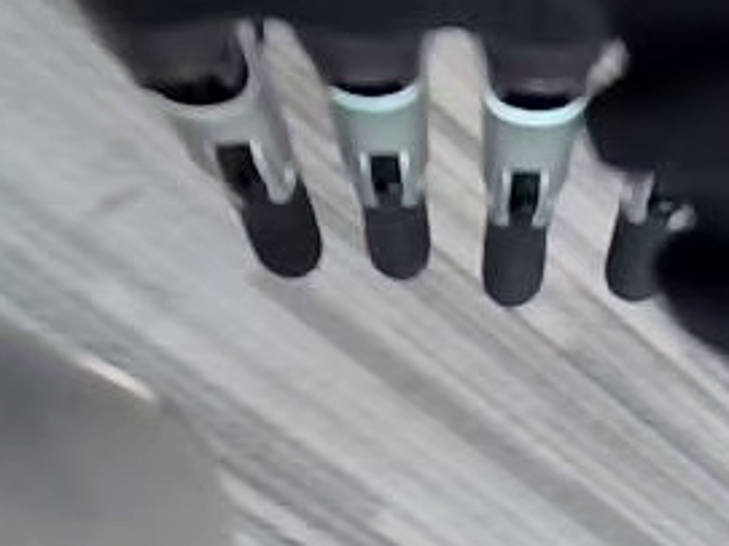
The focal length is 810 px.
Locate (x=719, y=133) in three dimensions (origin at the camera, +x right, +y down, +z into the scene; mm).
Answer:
(34, -14, 79)

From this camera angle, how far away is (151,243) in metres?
0.58

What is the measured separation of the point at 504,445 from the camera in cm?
59.3

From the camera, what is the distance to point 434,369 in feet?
1.96

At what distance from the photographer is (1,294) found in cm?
56.1

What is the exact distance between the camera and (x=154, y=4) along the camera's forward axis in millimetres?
116

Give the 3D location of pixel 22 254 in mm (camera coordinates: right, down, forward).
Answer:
(-212, -6, 570)

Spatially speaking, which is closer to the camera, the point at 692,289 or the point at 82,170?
the point at 692,289

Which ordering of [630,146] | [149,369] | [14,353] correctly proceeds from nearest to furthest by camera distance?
1. [630,146]
2. [14,353]
3. [149,369]

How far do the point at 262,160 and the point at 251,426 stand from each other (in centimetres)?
41.8

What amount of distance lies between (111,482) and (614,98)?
98 millimetres

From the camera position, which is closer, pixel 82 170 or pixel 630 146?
pixel 630 146

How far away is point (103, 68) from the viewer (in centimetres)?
60.8

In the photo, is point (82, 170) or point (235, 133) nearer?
point (235, 133)

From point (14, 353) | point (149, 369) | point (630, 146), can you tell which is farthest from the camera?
point (149, 369)

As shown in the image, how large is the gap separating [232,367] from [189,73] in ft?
1.46

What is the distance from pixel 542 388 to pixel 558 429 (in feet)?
0.11

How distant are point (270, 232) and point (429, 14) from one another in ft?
0.30

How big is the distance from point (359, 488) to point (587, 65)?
459 mm

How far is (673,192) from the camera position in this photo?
9.0 centimetres

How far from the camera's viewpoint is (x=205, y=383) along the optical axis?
0.57 metres

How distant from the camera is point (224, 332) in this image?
0.58 meters

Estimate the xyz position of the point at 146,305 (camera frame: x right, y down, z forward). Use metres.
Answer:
(-0.141, 0.025, 0.574)
